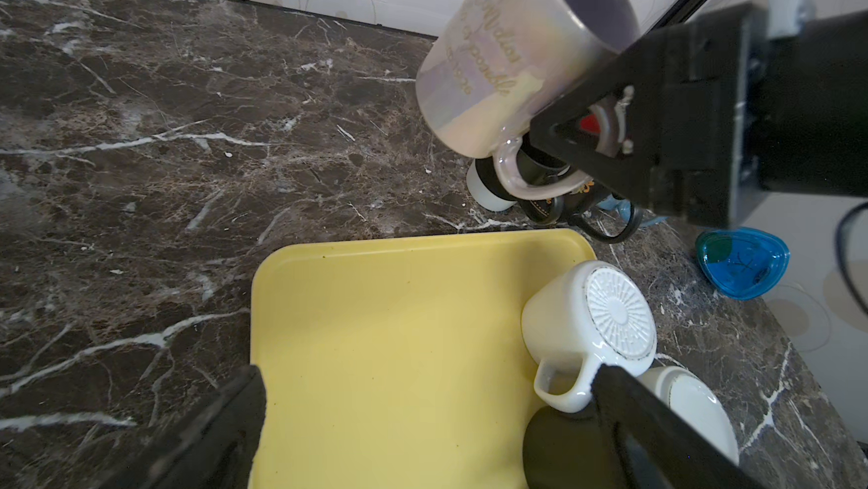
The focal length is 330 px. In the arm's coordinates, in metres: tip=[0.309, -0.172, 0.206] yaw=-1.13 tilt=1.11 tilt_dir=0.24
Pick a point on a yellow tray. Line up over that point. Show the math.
Yellow tray: at (394, 361)
Spot straight below the gripper: (331, 426)
Error right in the image ≈ 0.046 m
Error up in the image ≈ 0.044 m
Image right, in the arm's axes = (cos(yaw), sin(yaw)) = (cos(-1.13), sin(-1.13)) = (0.427, -0.904)
Image up, in the arm's axes = (-sin(yaw), cos(yaw)) = (0.904, 0.427)
Move = error right · image right + error up · image up = 0.046 · (0.427, -0.904) + 0.044 · (0.904, 0.427) = (0.059, -0.023) m
Target = tip + move = (0.309, -0.172) + (0.059, -0.023) = (0.368, -0.195) m
Distance to move = √(0.059² + (-0.023)²) = 0.063 m
Lined up before the move (within 0.02 m)? 0.063 ≥ 0.02, so no
